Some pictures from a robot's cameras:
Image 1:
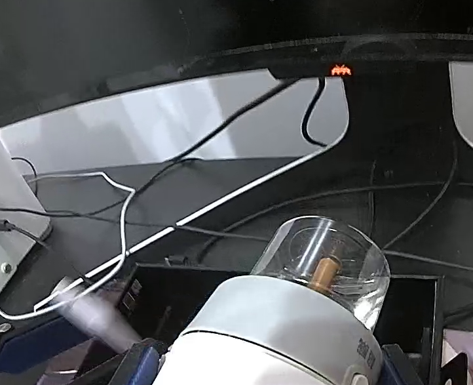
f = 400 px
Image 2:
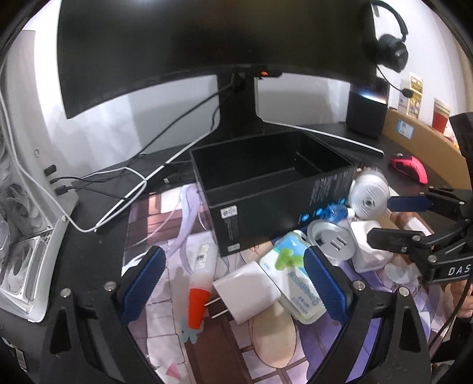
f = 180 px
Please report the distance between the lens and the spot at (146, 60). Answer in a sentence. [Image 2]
Its depth is about 16.5 cm.

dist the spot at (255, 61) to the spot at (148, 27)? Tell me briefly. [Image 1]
Estimated: 5.7 cm.

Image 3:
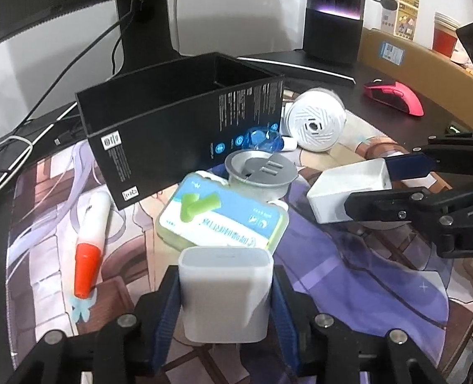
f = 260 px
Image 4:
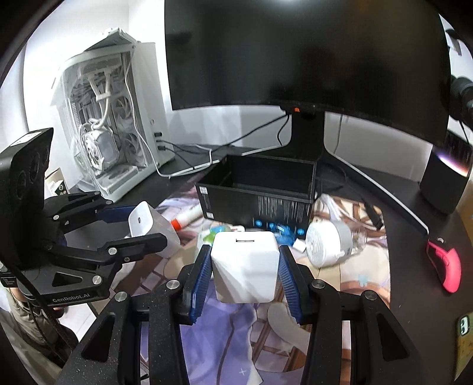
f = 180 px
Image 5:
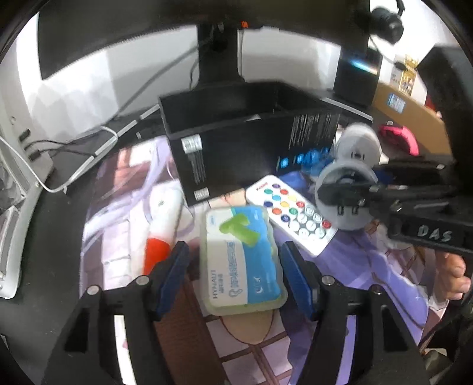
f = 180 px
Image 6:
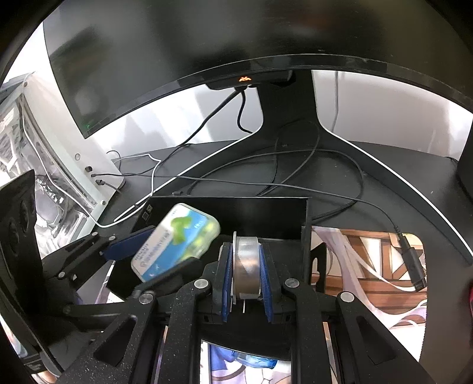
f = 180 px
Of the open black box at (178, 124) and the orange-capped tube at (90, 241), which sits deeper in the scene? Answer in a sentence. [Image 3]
That's the open black box.

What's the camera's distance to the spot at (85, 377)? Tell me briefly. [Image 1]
Close to 12.3 cm.

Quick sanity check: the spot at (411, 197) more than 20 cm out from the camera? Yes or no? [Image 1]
yes

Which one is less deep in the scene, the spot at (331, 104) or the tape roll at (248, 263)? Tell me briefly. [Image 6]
The tape roll at (248, 263), I think.

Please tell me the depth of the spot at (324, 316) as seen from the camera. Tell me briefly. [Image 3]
About 7.7 cm from the camera.

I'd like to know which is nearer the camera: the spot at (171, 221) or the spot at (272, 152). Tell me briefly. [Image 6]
The spot at (171, 221), I think.

